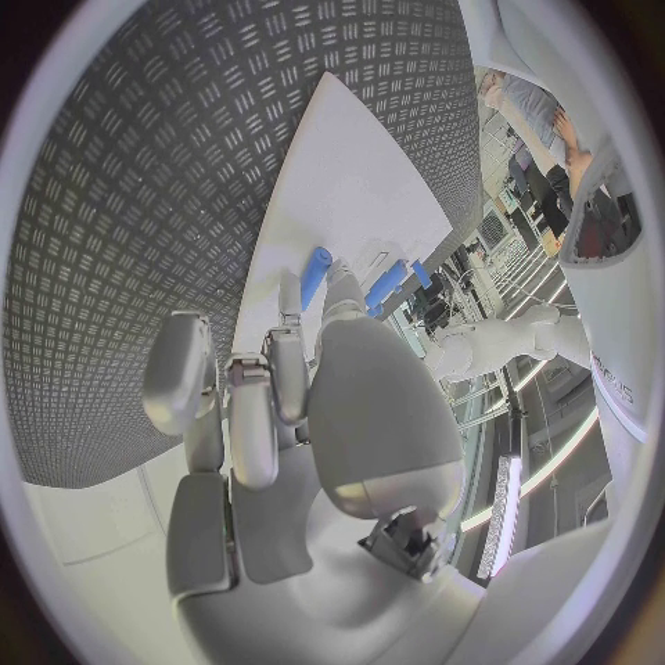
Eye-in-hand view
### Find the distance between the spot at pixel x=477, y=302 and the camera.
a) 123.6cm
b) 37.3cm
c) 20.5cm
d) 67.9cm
d

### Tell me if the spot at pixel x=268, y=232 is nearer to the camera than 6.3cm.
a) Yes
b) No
b

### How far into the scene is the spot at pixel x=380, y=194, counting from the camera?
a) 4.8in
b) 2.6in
a

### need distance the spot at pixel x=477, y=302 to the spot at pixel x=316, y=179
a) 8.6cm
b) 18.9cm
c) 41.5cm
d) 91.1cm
d

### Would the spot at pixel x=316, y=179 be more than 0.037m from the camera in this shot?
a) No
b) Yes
b

